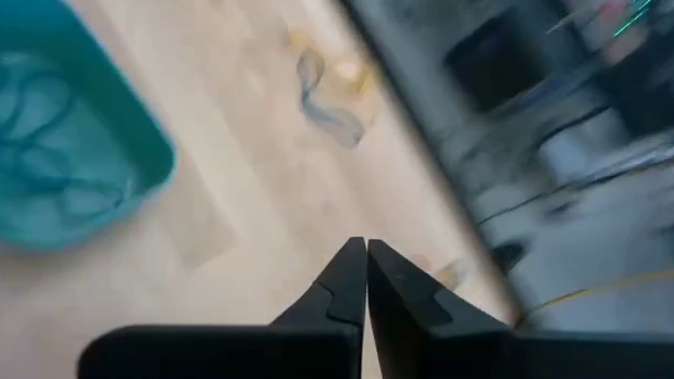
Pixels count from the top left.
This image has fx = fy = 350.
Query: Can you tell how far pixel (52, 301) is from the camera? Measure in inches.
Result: 8.5 in.
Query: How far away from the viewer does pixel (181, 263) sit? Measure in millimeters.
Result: Its depth is about 268 mm.
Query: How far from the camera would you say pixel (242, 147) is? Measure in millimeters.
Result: It's about 334 mm away.
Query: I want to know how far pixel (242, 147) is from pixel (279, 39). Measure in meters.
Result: The distance is about 0.157 m.
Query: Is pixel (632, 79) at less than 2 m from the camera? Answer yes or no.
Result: yes
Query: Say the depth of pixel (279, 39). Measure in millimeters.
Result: It's roughly 411 mm from the lens.
